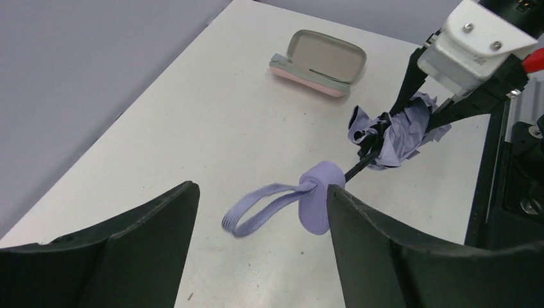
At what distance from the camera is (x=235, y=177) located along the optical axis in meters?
0.520

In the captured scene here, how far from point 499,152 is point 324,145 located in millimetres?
324

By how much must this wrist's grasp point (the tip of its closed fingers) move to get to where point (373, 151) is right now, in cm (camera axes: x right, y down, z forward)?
(11.5, -2.4, 14.6)

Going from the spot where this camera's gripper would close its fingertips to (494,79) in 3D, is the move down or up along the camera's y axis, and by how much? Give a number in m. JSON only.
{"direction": "up", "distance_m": 0.067}

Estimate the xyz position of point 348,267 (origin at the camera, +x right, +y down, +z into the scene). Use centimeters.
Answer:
(3.0, 4.2, 10.6)

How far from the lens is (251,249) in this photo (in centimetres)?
45.4

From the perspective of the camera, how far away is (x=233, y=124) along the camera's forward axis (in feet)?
1.906

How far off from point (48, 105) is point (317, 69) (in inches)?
20.90

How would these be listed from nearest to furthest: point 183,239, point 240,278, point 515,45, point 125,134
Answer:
point 183,239
point 515,45
point 240,278
point 125,134

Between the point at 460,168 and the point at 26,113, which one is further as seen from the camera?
the point at 460,168

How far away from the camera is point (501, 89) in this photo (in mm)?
209

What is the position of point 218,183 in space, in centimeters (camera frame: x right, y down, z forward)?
(-9.7, 4.8, 51.7)

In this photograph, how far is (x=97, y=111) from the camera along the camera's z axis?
0.567 metres

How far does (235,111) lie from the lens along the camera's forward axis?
59.7 centimetres

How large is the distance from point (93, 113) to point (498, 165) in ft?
2.573

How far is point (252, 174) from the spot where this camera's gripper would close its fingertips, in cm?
37.3

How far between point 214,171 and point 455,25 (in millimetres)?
434

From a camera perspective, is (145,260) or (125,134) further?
(125,134)

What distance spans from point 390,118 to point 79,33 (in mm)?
521

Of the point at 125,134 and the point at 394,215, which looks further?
the point at 125,134

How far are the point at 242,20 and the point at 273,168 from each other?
1.519 ft

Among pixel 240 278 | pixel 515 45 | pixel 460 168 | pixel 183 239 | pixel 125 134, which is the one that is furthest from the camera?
pixel 125 134

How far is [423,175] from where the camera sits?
499 millimetres

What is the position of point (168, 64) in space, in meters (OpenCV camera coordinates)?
(-0.252, -0.230, 0.683)

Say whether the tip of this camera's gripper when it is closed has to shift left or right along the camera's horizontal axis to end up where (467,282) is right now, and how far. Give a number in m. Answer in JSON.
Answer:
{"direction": "right", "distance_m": 0.039}

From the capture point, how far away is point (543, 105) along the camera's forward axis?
558 mm

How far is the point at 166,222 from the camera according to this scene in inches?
4.20
